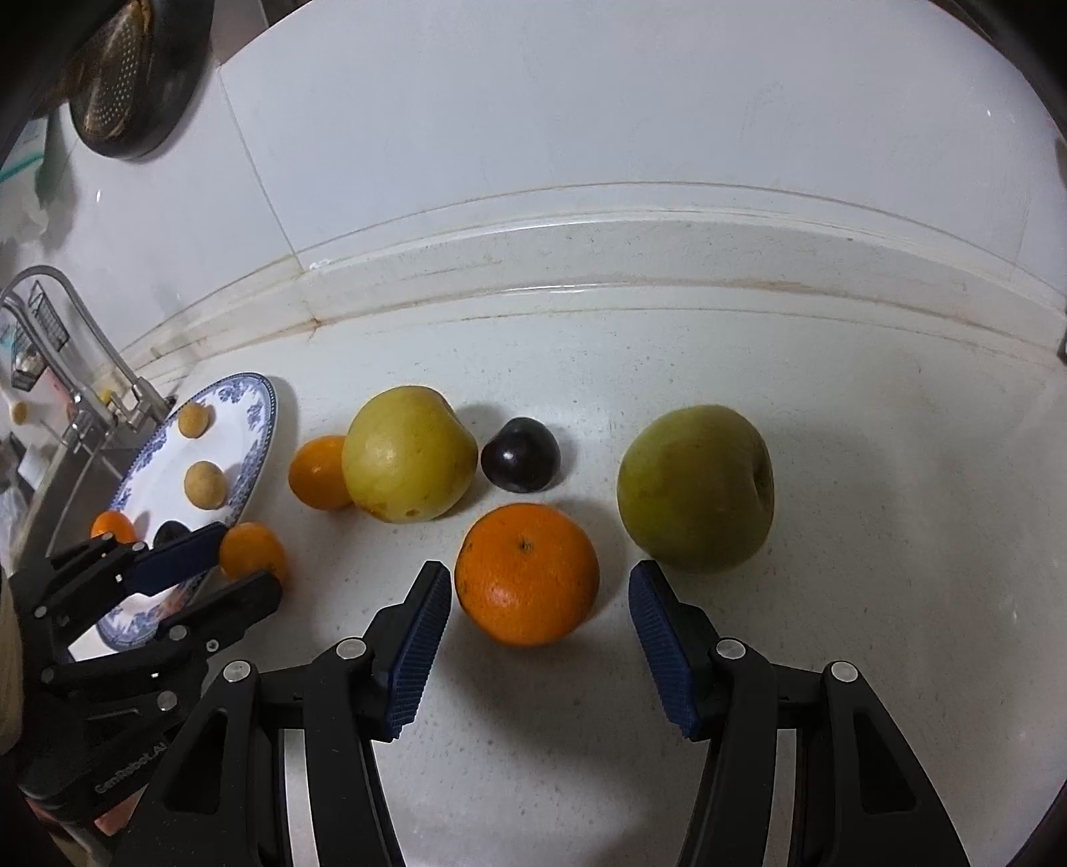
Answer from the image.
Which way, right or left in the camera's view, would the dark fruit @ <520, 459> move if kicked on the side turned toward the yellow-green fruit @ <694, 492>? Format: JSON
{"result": "left"}
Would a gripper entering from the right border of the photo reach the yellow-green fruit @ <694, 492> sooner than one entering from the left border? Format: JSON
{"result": "yes"}
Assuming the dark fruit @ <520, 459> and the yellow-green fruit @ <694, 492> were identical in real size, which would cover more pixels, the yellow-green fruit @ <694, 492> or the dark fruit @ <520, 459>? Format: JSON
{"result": "the yellow-green fruit"}
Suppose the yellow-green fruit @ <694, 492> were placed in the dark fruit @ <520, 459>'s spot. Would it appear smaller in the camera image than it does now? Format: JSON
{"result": "yes"}
